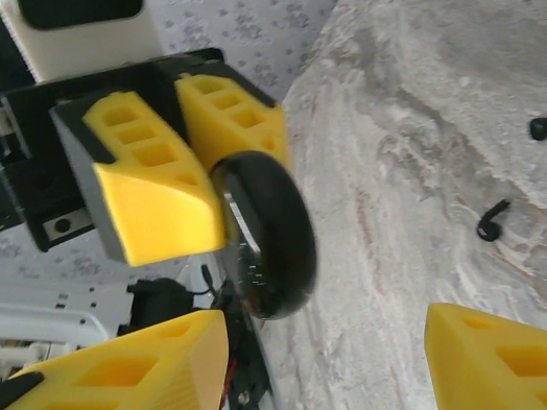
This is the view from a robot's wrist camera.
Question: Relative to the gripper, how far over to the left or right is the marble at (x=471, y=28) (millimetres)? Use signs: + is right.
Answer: 144

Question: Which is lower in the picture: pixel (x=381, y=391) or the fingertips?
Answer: Pixel (x=381, y=391).

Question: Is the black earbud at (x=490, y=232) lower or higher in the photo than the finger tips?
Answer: Higher.

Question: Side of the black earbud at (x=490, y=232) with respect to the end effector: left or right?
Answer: right

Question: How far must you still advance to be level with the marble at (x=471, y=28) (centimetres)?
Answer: 33.9

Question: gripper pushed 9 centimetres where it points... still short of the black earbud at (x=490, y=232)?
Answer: Yes.

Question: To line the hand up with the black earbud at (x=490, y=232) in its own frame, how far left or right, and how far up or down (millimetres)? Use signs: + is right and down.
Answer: [120, 91]

